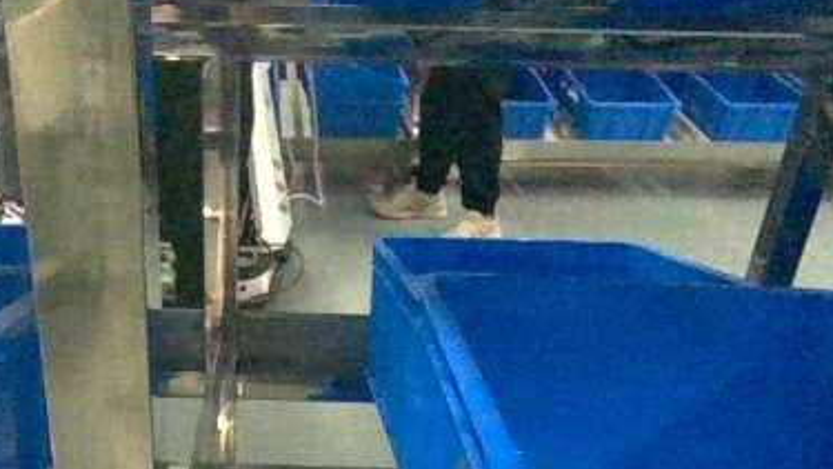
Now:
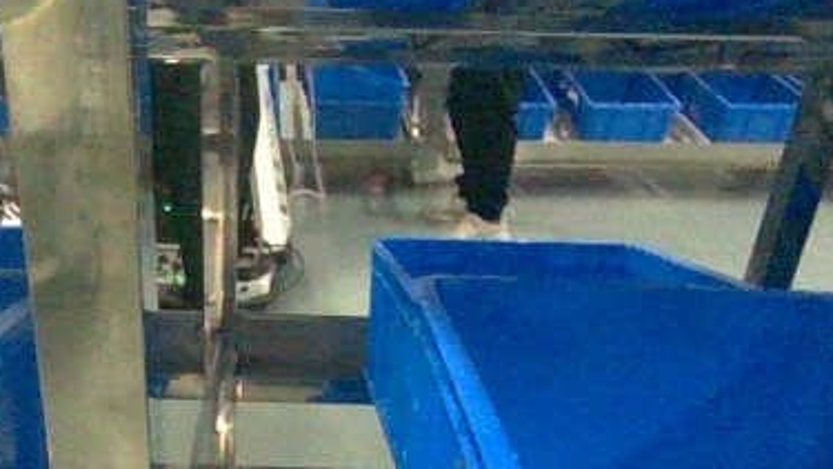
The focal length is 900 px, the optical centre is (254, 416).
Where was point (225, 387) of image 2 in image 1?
[226, 386]
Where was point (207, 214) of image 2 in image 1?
[208, 212]
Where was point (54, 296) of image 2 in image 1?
[57, 294]
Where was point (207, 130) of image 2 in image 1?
[208, 127]
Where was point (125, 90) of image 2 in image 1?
[129, 88]
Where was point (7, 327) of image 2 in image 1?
[9, 324]
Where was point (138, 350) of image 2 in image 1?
[142, 347]
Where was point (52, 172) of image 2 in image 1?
[55, 170]
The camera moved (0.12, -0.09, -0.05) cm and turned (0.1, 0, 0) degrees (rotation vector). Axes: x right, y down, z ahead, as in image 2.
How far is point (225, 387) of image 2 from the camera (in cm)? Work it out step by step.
Same point in image 1: (226, 386)
Lens distortion: small
Corrected for the turn = (226, 386) rotated by (-0.1, 0, 0) degrees = (226, 388)
Parallax in x = 226 - 225 = 1 px, too small to triangulate
Depth by eye ≈ 105.1 cm
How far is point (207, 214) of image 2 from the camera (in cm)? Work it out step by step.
Same point in image 1: (208, 212)
Lens distortion: small
Corrected for the turn = (208, 212) rotated by (-0.1, 0, 0) degrees = (208, 214)
Parallax in x = 208 - 207 = 1 px, too small to triangulate
Depth by eye ≈ 101.5 cm
